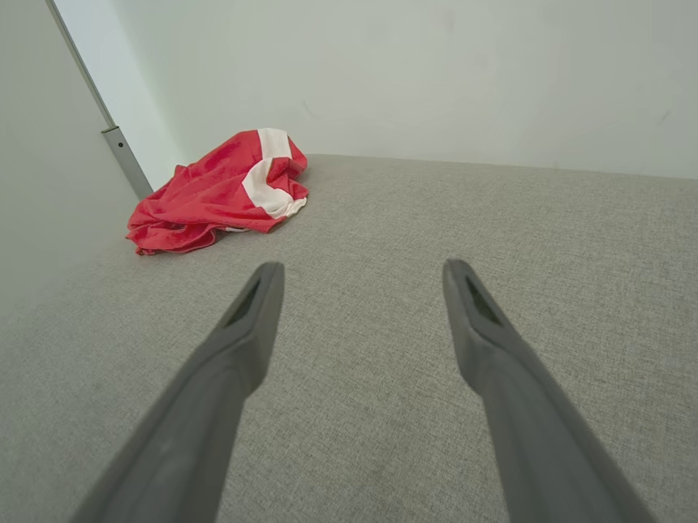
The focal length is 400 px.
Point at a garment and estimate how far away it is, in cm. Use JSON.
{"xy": [230, 193], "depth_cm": 41.6}
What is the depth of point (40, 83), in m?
0.88
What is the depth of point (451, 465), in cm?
16.9
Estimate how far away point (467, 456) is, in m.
0.17
